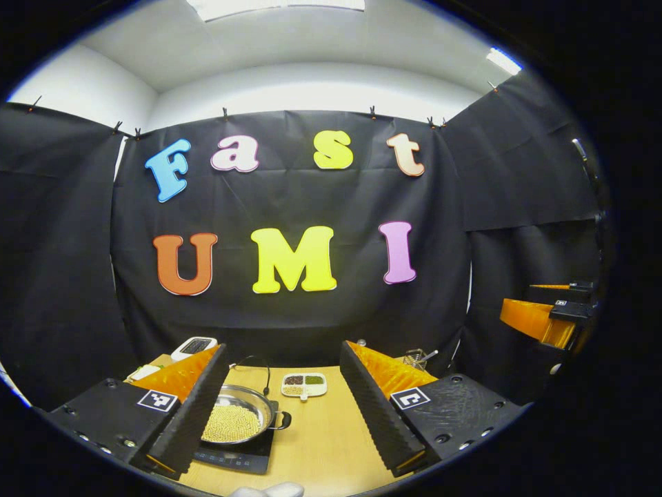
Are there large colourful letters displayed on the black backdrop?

Yes, there are.

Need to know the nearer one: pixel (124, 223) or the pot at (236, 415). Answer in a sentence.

Pretty sure it's the pot at (236, 415).

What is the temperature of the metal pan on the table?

The temperature of the pan cannot be determined from the photo.

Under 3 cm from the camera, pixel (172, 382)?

no

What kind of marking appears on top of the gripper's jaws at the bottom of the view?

Each jaw bears a square, black-and-white fiducial-style marker.

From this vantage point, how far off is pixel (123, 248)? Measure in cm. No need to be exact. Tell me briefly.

Maybe 67 cm.

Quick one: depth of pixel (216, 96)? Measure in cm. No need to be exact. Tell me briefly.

About 85 cm from the camera.

